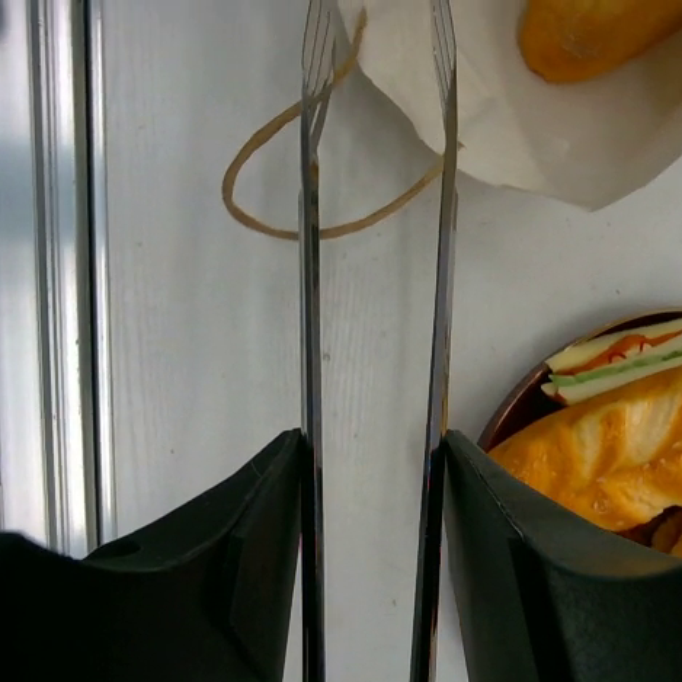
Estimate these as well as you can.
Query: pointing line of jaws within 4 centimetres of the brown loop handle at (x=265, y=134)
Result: no
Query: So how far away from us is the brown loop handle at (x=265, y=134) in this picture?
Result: 30.3 centimetres
